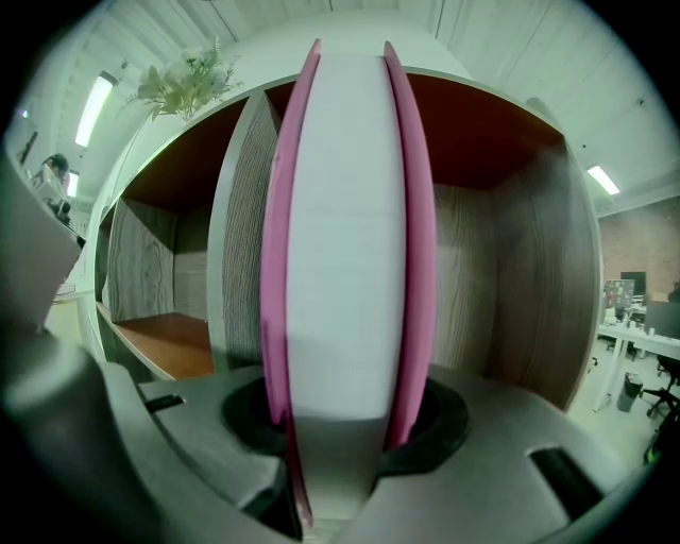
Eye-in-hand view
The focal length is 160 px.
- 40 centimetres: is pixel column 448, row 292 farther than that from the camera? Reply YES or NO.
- NO
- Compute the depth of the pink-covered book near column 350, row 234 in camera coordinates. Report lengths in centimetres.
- approx. 4.8 centimetres
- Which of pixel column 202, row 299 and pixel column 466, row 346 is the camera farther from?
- pixel column 202, row 299
